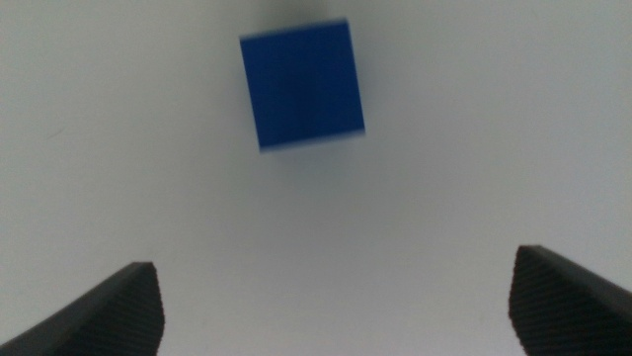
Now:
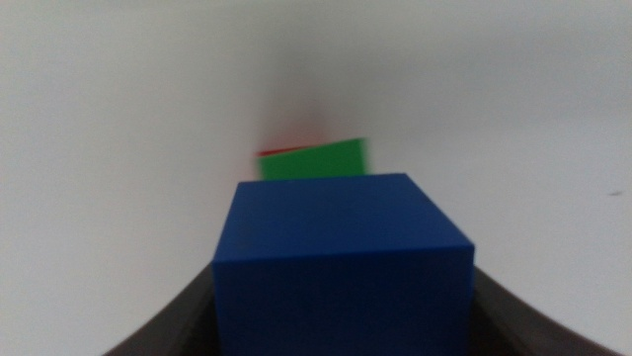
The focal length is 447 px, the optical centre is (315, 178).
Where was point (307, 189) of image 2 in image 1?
moved
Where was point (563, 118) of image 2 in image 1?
out of view
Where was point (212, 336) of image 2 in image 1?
on the gripper
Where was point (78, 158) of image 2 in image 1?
[580, 127]
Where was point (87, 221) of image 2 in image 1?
[589, 192]
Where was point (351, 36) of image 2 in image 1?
out of view
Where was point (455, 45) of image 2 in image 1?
out of view
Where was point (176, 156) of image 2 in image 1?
out of view
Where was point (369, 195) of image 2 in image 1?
moved
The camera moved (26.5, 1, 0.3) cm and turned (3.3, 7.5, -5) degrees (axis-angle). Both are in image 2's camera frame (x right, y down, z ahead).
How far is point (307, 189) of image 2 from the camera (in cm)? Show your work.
Match in image 1: it moved, so can't triangulate
Depth ≈ 13.9 cm
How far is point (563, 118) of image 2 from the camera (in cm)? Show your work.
Match in image 1: out of view, so can't triangulate
Depth ≈ 32.3 cm
